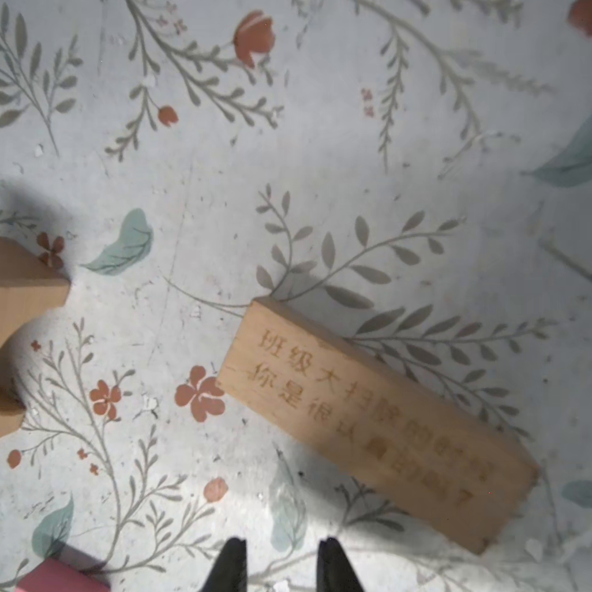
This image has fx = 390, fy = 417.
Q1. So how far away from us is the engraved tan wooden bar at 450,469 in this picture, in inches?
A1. about 3.5 in

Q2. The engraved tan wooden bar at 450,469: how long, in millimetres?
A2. about 75 mm

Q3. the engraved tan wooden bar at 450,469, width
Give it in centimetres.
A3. about 2.6 cm

